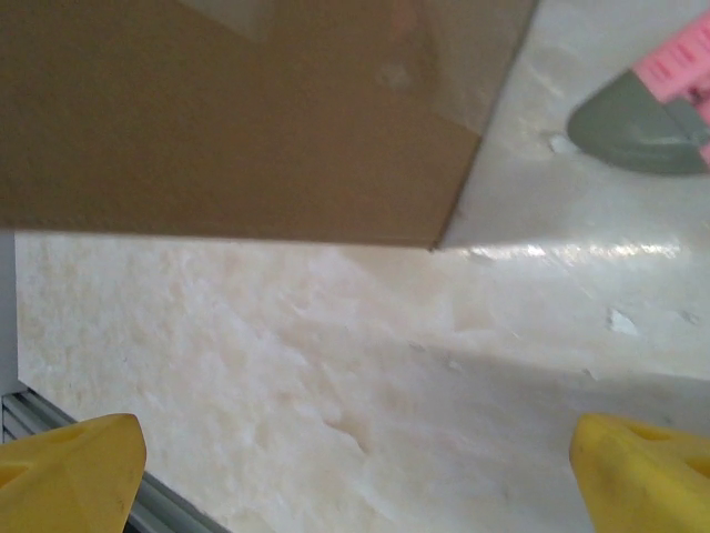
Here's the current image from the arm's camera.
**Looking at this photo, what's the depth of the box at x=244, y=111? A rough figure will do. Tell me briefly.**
The estimated depth of the box at x=244, y=111 from the camera is 8 centimetres.

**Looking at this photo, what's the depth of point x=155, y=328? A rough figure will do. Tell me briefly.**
The estimated depth of point x=155, y=328 from the camera is 30 centimetres.

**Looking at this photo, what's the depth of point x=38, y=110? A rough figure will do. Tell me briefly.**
The estimated depth of point x=38, y=110 from the camera is 6 centimetres.

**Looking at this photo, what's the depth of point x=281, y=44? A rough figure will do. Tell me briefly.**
The estimated depth of point x=281, y=44 from the camera is 8 centimetres.

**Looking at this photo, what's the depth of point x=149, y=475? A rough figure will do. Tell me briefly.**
The estimated depth of point x=149, y=475 from the camera is 31 centimetres.

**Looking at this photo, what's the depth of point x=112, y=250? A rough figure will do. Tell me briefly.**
The estimated depth of point x=112, y=250 from the camera is 34 centimetres.

